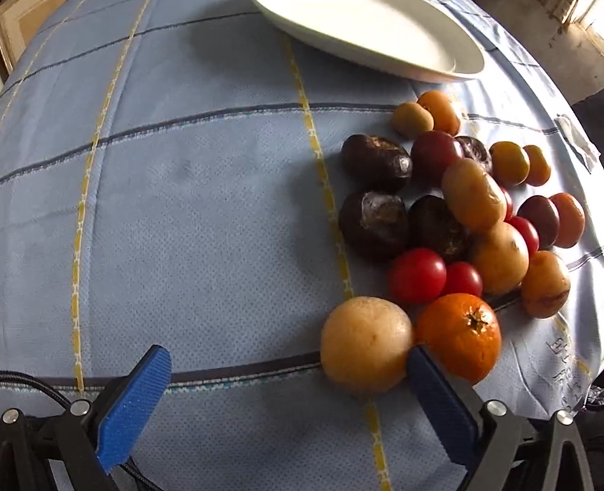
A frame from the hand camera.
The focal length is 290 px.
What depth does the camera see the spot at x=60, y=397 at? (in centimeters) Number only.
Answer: 10.2
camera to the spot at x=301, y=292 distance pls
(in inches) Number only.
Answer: 5.7
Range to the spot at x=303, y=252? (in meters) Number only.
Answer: 0.153
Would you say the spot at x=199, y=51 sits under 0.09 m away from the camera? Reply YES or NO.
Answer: NO.
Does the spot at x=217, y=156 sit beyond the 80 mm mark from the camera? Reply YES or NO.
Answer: YES.
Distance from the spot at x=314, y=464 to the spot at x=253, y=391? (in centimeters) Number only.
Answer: 4.8
